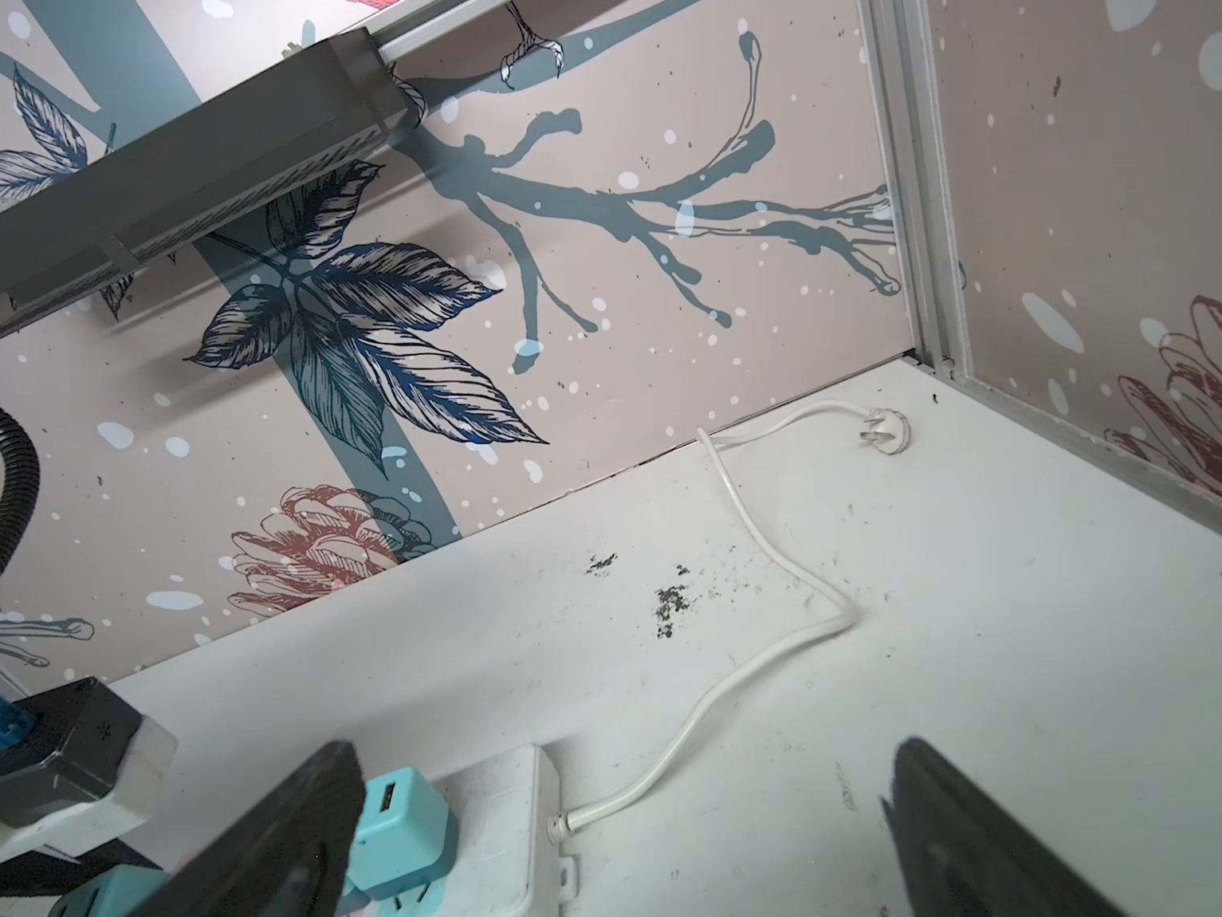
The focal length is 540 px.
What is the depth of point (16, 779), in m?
0.164
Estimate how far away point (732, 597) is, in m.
0.363
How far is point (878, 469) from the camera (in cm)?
41.5
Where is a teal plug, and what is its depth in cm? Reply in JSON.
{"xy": [402, 856], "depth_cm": 23.5}
